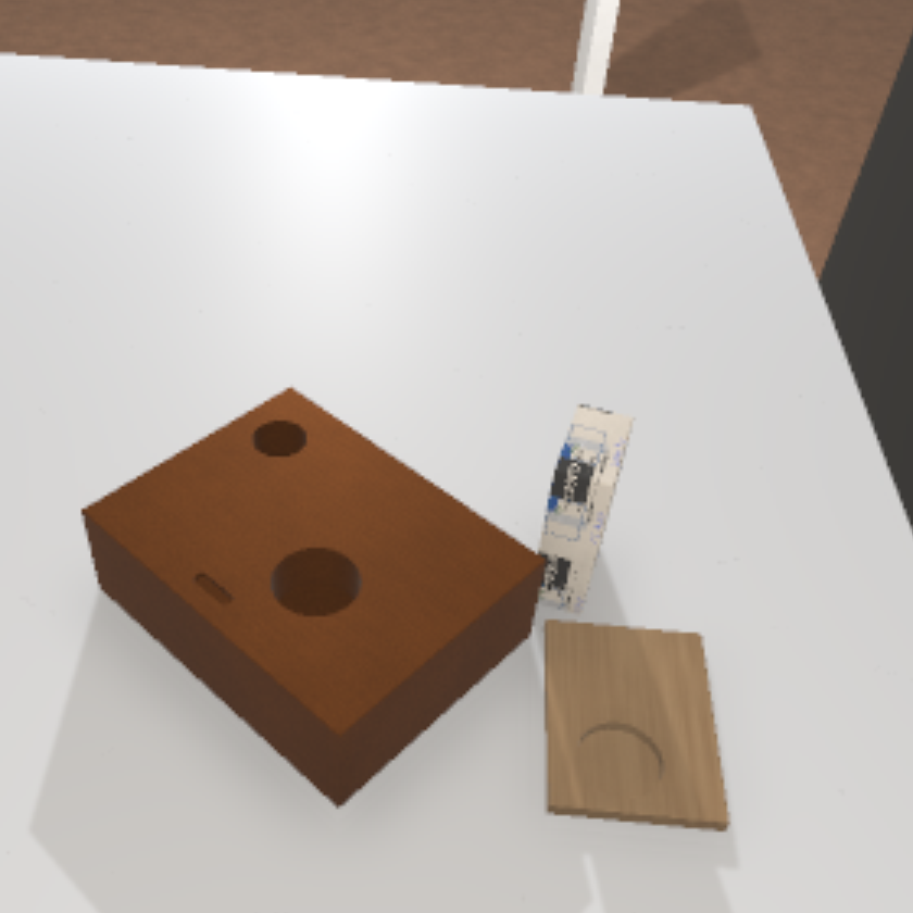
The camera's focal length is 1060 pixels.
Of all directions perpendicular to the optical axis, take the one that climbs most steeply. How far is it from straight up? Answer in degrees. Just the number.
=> 42
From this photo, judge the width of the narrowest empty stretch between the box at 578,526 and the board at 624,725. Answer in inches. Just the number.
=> 0.4
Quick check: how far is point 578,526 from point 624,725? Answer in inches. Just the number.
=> 4.2
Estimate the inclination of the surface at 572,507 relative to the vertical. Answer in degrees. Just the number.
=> 0
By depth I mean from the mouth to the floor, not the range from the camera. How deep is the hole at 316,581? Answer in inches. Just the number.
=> 1.2
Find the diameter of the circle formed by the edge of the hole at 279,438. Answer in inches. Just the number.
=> 1.3
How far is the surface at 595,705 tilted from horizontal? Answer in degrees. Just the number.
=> 1
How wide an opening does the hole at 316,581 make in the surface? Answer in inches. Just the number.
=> 1.8
